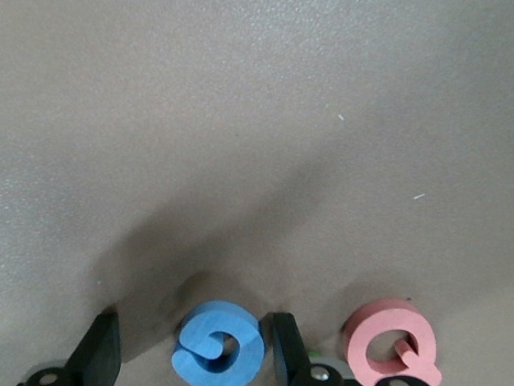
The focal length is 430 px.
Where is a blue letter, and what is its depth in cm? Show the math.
Position in the image: (218, 346)
Edges: (179, 334), (262, 362)
Span in the image = √((262 - 179)² + (362 - 334)²) = 88 px
Physical span ≈ 3.1 cm
Depth = focal length · physical span / span in the image = 430 · 3.1 / 88 = 15.1 cm
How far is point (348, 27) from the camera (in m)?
0.139
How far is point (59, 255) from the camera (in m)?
0.149
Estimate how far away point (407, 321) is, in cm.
15.0
